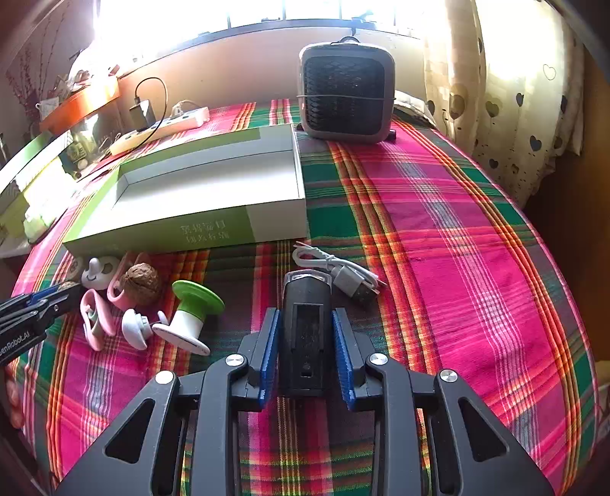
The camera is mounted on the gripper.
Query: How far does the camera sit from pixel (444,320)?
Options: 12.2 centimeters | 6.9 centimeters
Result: 12.2 centimeters
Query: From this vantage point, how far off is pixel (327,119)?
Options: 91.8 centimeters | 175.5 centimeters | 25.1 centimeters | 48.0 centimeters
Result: 25.1 centimeters
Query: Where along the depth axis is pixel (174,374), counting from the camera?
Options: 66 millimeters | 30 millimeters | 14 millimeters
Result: 66 millimeters
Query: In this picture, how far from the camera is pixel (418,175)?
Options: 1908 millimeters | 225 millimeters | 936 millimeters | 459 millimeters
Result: 225 millimeters
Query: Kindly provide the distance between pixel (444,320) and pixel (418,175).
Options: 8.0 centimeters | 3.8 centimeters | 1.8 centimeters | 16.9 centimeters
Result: 16.9 centimeters
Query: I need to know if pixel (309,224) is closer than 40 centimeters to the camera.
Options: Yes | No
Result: Yes
